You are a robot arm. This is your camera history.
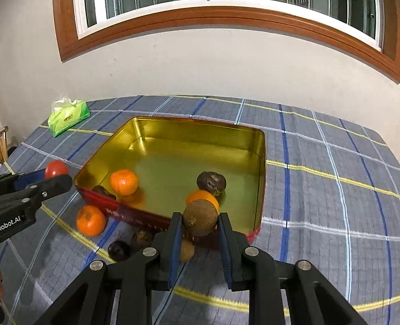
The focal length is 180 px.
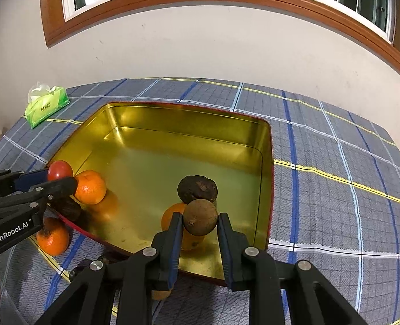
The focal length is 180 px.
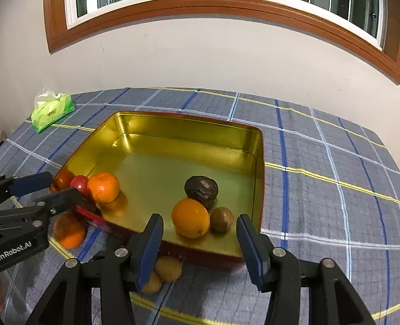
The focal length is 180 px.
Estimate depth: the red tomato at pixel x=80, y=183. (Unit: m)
0.188 m
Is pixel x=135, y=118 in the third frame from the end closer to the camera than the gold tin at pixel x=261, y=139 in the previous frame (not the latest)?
Nope
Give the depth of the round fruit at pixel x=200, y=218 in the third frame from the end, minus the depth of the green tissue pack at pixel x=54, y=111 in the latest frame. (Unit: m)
-0.243 m
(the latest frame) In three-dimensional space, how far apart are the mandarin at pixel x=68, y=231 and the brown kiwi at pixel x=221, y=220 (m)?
0.164 m
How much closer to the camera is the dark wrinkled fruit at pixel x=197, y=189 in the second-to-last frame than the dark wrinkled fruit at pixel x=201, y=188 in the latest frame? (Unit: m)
0.029 m
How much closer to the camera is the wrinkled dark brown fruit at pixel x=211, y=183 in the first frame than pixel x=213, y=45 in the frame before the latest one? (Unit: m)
0.234 m
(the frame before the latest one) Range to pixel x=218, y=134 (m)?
0.233 m
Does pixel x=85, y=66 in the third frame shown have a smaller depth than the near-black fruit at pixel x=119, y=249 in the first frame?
Nope
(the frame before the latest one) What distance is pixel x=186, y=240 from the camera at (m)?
0.127 m
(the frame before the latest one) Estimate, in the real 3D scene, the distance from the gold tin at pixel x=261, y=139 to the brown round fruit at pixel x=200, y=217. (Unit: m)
0.141 m
